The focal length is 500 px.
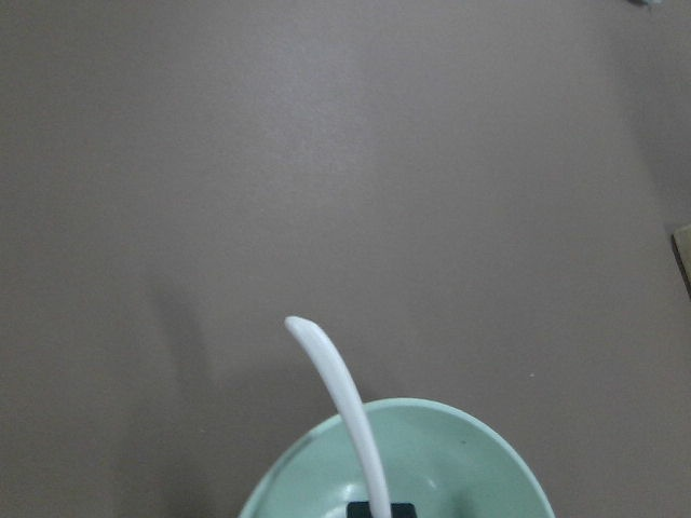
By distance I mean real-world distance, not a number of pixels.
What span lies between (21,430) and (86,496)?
0.117ft

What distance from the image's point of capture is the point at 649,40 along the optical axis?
1.521ft

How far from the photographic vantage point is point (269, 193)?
0.862 ft

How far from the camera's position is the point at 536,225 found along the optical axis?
0.328 metres

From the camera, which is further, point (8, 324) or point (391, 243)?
point (391, 243)

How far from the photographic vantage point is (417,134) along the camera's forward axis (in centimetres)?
31.6

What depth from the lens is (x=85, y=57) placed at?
25.0 centimetres

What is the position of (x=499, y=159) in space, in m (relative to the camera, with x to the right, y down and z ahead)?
(0.102, -0.069, 0.336)

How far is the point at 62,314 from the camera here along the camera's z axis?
0.208 meters

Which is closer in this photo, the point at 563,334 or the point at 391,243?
the point at 391,243

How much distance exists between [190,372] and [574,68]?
14.68 inches

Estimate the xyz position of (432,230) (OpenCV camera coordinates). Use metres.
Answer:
(0.051, -0.019, 0.295)

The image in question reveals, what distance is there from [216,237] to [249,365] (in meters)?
0.064

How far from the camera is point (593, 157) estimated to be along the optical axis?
37.4cm

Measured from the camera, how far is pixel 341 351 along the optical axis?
0.248 meters

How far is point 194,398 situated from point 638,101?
421 millimetres

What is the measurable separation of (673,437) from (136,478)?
30.9 centimetres

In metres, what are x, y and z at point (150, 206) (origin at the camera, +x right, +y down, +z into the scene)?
(-0.092, -0.026, 0.237)

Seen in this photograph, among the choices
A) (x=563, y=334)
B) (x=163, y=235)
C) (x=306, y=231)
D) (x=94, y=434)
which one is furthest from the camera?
(x=563, y=334)

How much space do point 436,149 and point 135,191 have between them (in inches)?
7.09

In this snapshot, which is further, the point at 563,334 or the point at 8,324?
the point at 563,334

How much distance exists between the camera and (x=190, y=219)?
0.794 feet

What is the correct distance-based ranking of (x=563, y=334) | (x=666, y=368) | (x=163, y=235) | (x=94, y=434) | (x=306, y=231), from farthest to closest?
1. (x=666, y=368)
2. (x=563, y=334)
3. (x=306, y=231)
4. (x=163, y=235)
5. (x=94, y=434)
